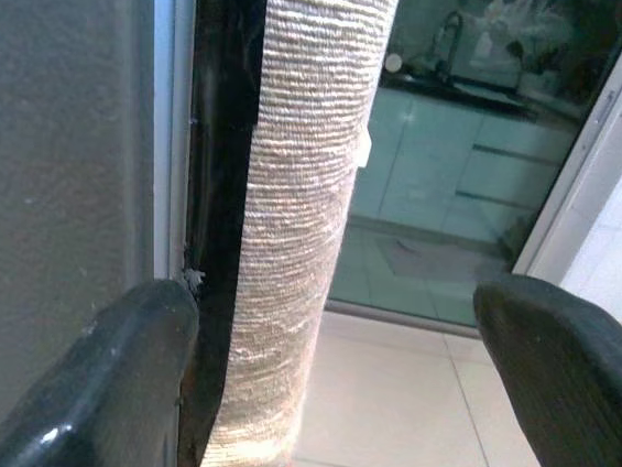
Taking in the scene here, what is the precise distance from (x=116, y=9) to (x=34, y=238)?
0.06 metres

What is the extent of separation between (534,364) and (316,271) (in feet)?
0.18

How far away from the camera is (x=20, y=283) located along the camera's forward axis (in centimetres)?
11.7

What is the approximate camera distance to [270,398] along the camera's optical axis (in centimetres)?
13.3

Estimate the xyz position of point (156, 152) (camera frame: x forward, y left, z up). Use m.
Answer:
(0.098, 0.034, 0.018)

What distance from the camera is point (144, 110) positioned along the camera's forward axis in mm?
95

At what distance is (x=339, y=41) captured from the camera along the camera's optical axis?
0.09m

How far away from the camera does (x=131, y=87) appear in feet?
0.30

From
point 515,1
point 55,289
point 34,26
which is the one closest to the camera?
point 34,26

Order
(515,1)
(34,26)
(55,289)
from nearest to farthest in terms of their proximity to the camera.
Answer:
(34,26) → (55,289) → (515,1)

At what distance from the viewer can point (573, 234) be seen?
1041mm

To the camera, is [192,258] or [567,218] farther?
[567,218]

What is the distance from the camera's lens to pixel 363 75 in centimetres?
9.9

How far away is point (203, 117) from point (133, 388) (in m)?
0.05

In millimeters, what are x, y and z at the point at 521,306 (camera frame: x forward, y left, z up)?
(83, -38, -14)

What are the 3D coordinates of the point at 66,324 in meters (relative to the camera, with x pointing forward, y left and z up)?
(0.119, 0.066, -0.025)

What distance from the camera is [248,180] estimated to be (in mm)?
96

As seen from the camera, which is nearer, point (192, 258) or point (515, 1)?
point (192, 258)

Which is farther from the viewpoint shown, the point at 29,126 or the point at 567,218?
the point at 567,218

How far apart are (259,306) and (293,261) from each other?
0.57 inches

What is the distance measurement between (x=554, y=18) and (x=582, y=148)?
11.82 inches

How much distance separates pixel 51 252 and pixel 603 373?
0.389 ft

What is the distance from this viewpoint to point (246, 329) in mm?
114
